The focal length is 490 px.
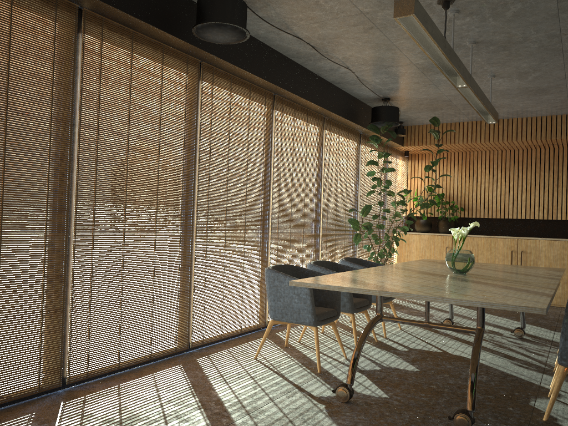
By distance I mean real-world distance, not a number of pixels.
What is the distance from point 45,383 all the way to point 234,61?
3.56 metres

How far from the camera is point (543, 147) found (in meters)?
9.79

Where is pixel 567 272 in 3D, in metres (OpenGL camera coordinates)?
(5.25, -1.11, -9.12)

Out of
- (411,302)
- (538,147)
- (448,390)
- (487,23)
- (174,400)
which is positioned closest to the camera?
(174,400)

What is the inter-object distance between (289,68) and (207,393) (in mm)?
4110

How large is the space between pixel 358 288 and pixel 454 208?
788cm

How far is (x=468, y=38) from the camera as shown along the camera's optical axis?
5.43 metres

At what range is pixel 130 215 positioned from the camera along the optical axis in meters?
4.44

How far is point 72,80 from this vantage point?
3913 millimetres

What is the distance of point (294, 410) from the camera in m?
3.65

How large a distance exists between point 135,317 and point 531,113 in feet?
25.3

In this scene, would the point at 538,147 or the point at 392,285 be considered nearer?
the point at 392,285

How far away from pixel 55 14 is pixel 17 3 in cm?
29

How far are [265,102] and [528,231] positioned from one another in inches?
269

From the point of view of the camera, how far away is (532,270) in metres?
5.84

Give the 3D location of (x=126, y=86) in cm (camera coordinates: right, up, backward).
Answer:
(-140, 113, -437)

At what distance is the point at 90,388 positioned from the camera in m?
3.98

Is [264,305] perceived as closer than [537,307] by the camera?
No

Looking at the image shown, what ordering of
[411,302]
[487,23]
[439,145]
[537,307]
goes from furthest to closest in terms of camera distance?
[411,302] > [439,145] > [487,23] > [537,307]

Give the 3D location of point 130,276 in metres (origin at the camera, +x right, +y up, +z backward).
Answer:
(-1.39, -0.58, -4.45)

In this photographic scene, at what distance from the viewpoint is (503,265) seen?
6.50m

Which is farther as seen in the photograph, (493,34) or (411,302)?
(411,302)

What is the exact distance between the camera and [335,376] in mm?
4508
